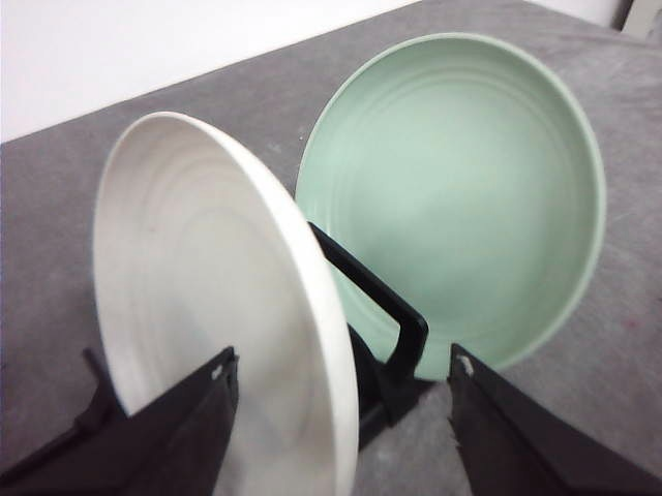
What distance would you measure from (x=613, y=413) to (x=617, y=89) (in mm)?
429

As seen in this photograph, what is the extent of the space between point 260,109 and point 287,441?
1.361 ft

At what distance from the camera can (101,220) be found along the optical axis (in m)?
0.27

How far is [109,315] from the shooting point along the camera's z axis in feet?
0.91

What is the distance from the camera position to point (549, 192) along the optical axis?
0.26 meters

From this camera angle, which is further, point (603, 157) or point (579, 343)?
point (603, 157)

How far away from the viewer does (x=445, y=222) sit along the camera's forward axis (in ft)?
0.99

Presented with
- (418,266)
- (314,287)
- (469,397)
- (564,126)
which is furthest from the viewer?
(418,266)

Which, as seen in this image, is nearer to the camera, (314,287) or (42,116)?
(314,287)

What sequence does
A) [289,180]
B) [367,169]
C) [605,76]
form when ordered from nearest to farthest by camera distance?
[367,169] < [289,180] < [605,76]

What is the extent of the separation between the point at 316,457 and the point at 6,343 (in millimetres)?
264

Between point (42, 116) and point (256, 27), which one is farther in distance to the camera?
point (256, 27)

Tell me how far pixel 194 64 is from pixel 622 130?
19.60 inches

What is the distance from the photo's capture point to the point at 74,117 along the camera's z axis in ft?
1.72

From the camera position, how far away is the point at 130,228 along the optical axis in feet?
0.88

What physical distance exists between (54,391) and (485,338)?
274 millimetres

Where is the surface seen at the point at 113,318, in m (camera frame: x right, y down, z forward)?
(-0.136, 0.042, 0.278)

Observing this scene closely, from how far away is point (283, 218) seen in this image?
5.78 inches

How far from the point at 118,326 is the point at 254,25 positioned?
46.8 centimetres

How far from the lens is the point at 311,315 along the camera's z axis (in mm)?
140

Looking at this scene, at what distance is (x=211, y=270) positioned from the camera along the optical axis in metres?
0.23

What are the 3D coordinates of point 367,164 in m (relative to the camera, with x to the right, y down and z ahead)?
(0.016, -0.058, 0.331)

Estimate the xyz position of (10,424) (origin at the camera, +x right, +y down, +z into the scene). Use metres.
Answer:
(-0.206, 0.110, 0.290)
